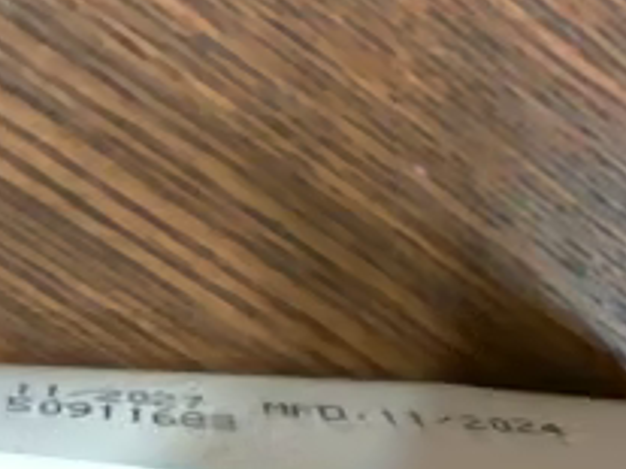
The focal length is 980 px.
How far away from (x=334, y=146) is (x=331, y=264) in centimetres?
1.0

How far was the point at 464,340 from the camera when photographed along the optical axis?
0.088 m

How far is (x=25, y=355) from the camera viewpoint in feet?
0.276

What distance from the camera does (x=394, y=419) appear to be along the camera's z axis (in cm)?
7.8

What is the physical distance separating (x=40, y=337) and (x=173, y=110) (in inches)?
0.92

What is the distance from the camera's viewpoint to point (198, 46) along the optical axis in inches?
3.06

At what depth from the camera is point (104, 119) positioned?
0.258 ft

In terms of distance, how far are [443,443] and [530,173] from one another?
2.4cm

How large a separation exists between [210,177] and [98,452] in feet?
0.083

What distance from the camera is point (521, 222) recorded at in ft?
0.280

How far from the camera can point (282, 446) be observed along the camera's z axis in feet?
0.232

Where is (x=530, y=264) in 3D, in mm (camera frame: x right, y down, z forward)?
(18, 3, 87)

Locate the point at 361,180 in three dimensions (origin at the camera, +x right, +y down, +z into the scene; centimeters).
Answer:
(0.4, -0.4, 8.3)

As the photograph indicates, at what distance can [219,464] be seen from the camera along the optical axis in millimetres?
67

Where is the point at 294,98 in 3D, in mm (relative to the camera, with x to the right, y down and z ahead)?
(-2, -11, 80)

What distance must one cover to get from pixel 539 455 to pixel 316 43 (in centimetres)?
3.6

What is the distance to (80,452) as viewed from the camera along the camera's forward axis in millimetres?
66
